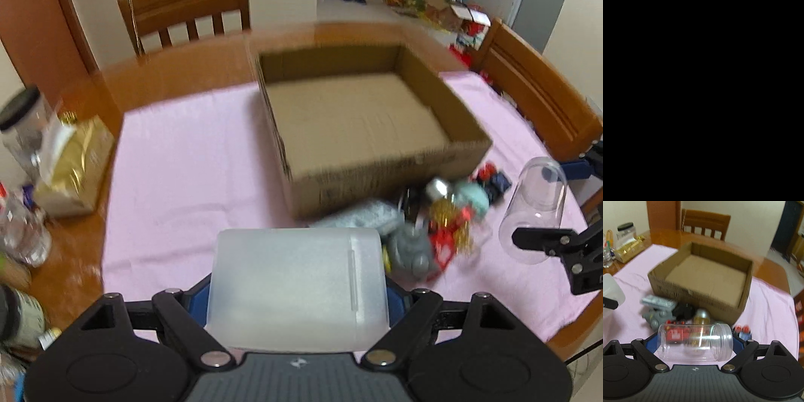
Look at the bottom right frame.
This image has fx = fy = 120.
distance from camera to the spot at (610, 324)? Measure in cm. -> The camera is 24.8 cm from the spot at (610, 324).
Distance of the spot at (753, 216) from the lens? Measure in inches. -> Looks like 54.3 in.
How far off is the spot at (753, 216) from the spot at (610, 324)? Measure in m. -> About 2.158 m, straight-line.
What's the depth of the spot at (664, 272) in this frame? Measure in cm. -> Close to 33.1 cm.
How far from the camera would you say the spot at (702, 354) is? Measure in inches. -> The depth is 4.3 in.
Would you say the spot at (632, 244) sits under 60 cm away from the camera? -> yes
